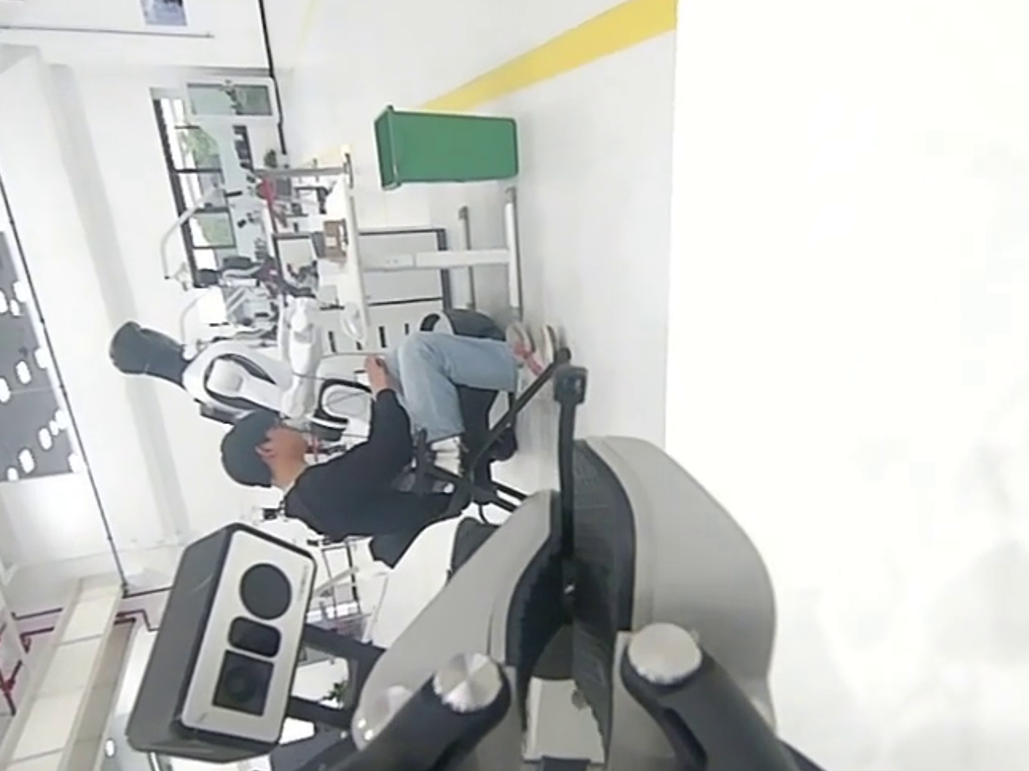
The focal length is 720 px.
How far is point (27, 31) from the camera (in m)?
5.213
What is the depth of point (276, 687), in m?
0.230
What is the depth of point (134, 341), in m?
2.497
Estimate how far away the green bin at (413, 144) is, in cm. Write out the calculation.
Physical size ≈ 49.4 cm
Opposite edges: (377, 149), (515, 139)
Size in the image = √((515 - 377)² + (149 - 139)²) = 138 px
Distance = focal length · physical size / size in the image = 720 · 49.4 / 138 = 257.7 cm
